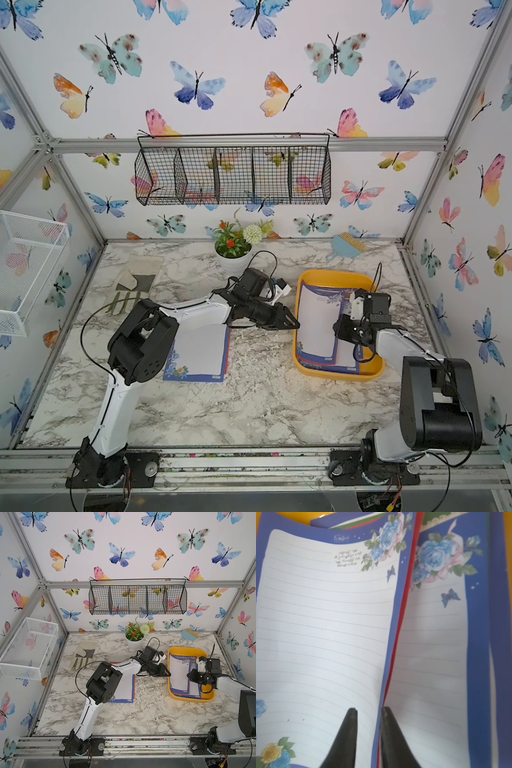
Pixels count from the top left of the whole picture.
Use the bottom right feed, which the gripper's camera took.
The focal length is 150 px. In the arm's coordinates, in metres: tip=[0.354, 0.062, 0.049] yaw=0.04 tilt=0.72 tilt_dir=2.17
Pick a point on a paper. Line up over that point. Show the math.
Paper: pixel (435, 640)
Going straight down, the gripper lands at: (379, 704)
Gap right in the image: about 0.042 m
Gap up in the image: about 0.044 m
Image right, in the arm's axes = (cos(yaw), sin(yaw)) = (cos(0.04), sin(0.04)) = (0.999, 0.040)
Image up, in the arm's axes = (-sin(yaw), cos(yaw)) = (-0.040, 0.999)
Move = gap right * image right + gap up * image up = 0.042 * (0.999, 0.040) + 0.044 * (-0.040, 0.999) = (0.040, 0.046) m
New position = tip + move = (0.354, 0.062) + (0.040, 0.046) = (0.394, 0.108) m
Length of the move = sqrt(0.040^2 + 0.046^2) = 0.061 m
Lined up already (within 0.02 m)? 0.061 >= 0.02, so no
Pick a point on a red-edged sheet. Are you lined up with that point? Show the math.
Red-edged sheet: pixel (404, 607)
Going straight down, the gripper lands at: (379, 704)
Gap right in the image: about 0.022 m
Gap up in the image: about 0.068 m
Image right, in the arm's axes = (cos(yaw), sin(yaw)) = (cos(0.04), sin(0.04)) = (0.999, 0.040)
Image up, in the arm's axes = (-sin(yaw), cos(yaw)) = (-0.040, 0.999)
Move = gap right * image right + gap up * image up = 0.022 * (0.999, 0.040) + 0.068 * (-0.040, 0.999) = (0.019, 0.069) m
New position = tip + move = (0.354, 0.062) + (0.019, 0.069) = (0.373, 0.131) m
Length of the move = sqrt(0.019^2 + 0.069^2) = 0.072 m
Lined up (within 0.02 m)? 0.072 >= 0.02, so no
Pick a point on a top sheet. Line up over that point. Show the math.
Top sheet: pixel (320, 627)
Going straight down, the gripper lands at: (379, 704)
Gap right in the image: about -0.056 m
Gap up in the image: about 0.058 m
Image right, in the arm's axes = (cos(yaw), sin(yaw)) = (cos(0.04), sin(0.04)) = (0.999, 0.040)
Image up, in the arm's axes = (-sin(yaw), cos(yaw)) = (-0.040, 0.999)
Move = gap right * image right + gap up * image up = -0.056 * (0.999, 0.040) + 0.058 * (-0.040, 0.999) = (-0.058, 0.056) m
New position = tip + move = (0.354, 0.062) + (-0.058, 0.056) = (0.296, 0.118) m
Length of the move = sqrt((-0.058)^2 + 0.056^2) = 0.081 m
Lined up already (within 0.02 m)? 0.081 >= 0.02, so no
